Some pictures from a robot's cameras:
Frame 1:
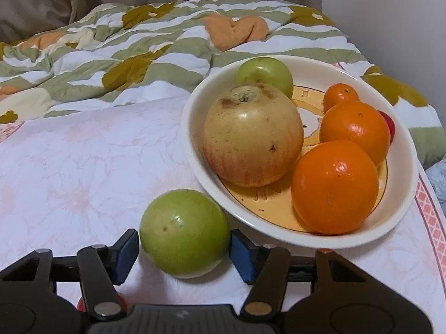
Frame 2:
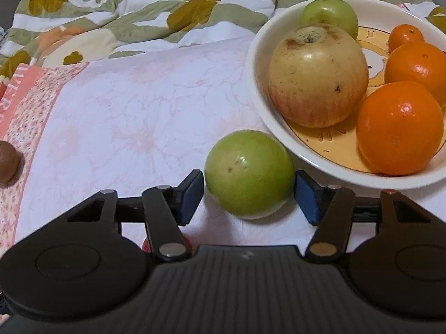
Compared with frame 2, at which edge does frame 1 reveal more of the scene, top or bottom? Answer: top
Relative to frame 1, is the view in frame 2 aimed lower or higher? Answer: lower
